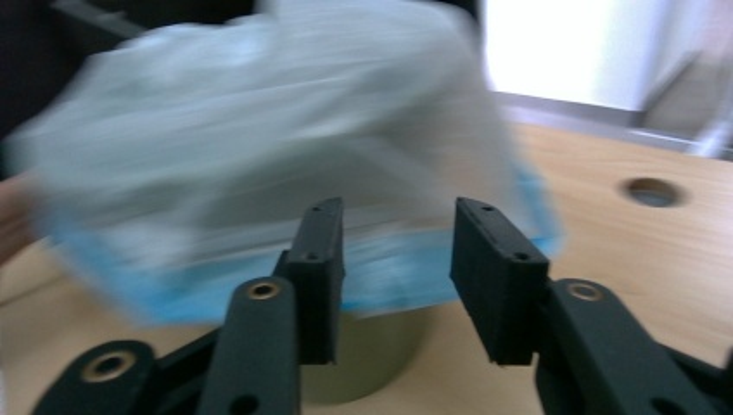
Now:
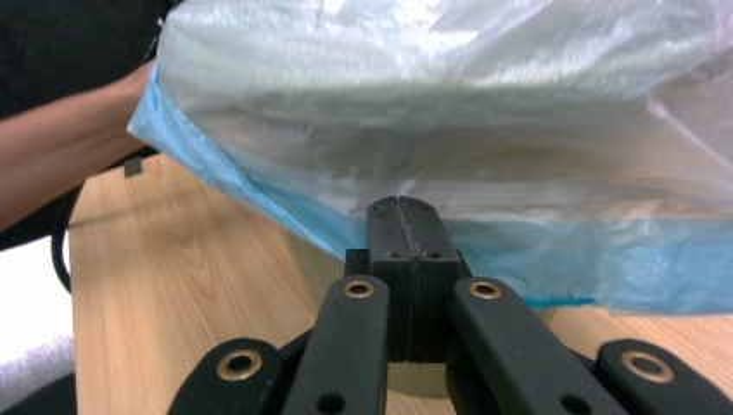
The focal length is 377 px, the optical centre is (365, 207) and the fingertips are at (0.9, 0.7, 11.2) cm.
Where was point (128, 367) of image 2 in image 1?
out of view
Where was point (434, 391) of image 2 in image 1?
[347, 395]
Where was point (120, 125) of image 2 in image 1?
[24, 216]
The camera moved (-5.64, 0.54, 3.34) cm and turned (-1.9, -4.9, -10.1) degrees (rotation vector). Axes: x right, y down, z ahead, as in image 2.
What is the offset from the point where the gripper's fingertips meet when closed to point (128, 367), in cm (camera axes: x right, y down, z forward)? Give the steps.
Match in image 1: out of view, so can't triangulate
Depth ~ 25.6 cm
Right of the camera ~ -16.3 cm
Down from the camera ~ 11.0 cm
From the fingertips = (right, down, depth) - fingertips = (-16.3, 11.0, 25.6) - (0.9, 0.7, 11.2) = (-17.2, 10.3, 14.4) cm
Would the fingertips close on that exact spot? no
